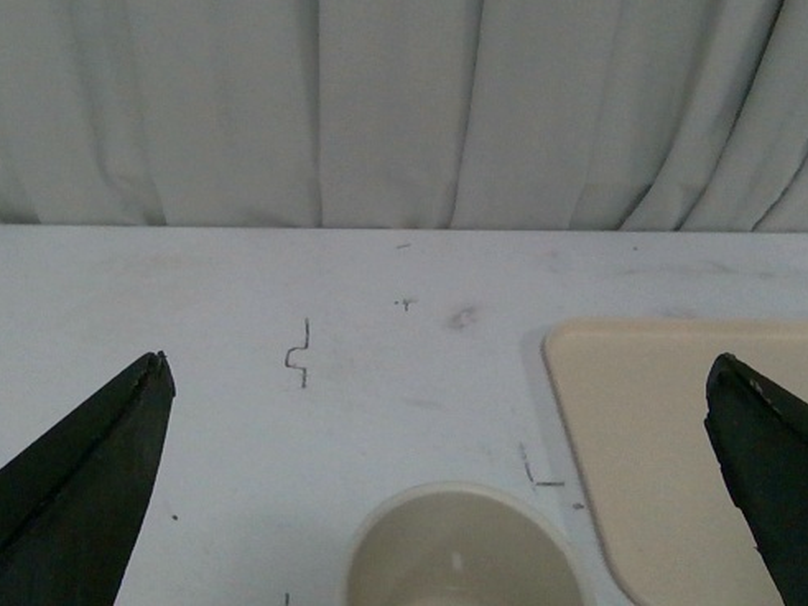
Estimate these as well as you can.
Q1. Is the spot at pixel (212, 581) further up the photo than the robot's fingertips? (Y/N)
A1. N

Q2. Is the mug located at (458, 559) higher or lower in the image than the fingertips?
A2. lower

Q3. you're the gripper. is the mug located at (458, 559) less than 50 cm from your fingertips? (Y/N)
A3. Y

